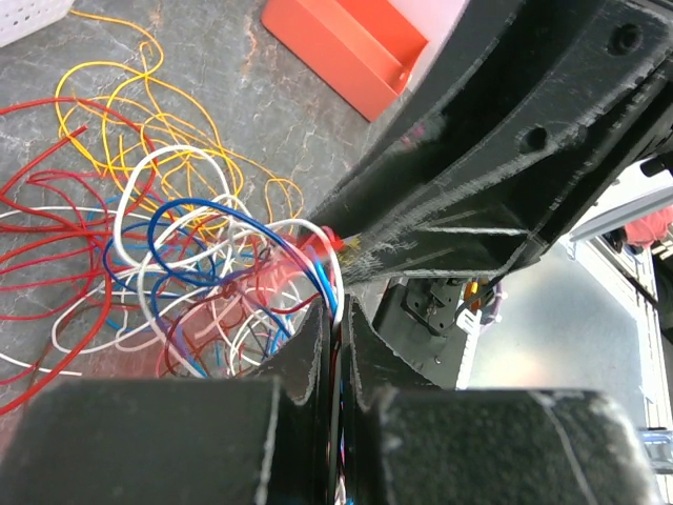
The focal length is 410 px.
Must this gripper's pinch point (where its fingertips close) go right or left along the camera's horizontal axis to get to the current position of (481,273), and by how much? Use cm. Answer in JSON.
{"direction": "right", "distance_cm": 5.8}

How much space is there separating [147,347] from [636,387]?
2.525 ft

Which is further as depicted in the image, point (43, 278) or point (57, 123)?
point (57, 123)

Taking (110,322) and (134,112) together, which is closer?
(110,322)

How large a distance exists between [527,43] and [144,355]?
11.64 inches

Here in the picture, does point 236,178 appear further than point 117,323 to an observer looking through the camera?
Yes

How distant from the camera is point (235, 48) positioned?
474mm

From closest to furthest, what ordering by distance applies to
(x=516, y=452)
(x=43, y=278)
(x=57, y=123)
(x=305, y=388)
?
(x=516, y=452) → (x=305, y=388) → (x=43, y=278) → (x=57, y=123)

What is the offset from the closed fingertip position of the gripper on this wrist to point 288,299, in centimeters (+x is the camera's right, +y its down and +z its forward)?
(-4.9, 2.4, 23.7)

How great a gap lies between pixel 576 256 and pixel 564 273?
0.265 feet

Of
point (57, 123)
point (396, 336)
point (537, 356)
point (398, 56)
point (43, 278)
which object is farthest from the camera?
point (398, 56)

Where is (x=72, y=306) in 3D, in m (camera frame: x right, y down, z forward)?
(-0.187, 0.036, 0.282)

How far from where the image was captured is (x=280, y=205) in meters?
0.420

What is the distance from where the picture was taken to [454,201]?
137mm

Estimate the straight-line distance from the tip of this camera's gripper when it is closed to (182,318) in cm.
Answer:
20.4

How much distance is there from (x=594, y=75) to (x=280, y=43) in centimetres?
48.8

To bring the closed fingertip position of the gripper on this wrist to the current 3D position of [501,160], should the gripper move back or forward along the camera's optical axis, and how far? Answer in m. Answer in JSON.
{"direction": "back", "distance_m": 0.021}

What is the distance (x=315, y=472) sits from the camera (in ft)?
0.204

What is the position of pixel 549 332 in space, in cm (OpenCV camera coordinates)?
(30.5, 11.6, 60.4)

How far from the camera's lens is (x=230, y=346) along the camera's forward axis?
1.066 feet

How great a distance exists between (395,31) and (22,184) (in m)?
0.547

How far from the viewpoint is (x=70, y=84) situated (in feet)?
1.136

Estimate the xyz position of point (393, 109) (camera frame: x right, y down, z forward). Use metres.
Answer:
(0.076, -0.214, 0.609)

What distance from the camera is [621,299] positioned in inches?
31.30

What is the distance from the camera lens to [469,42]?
0.439ft

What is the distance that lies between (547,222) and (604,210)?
2.097 feet

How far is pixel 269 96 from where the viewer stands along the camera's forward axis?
0.474 meters
